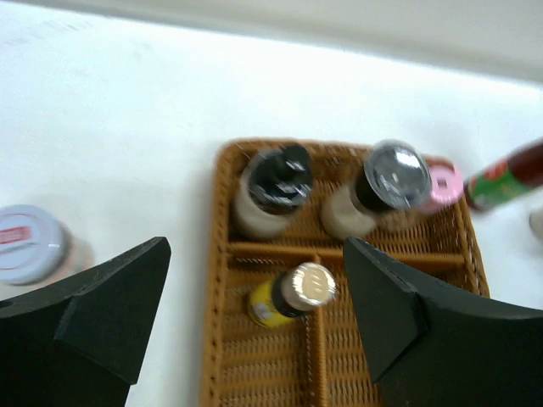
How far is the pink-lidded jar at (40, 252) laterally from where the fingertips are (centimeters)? left by 16.9cm
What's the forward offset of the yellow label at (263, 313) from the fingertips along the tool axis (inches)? 1.1in
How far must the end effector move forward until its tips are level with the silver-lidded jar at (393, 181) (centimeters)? 11.4cm
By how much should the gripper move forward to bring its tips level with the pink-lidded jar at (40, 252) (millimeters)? 52mm
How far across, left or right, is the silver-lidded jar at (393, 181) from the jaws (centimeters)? right by 11.4cm
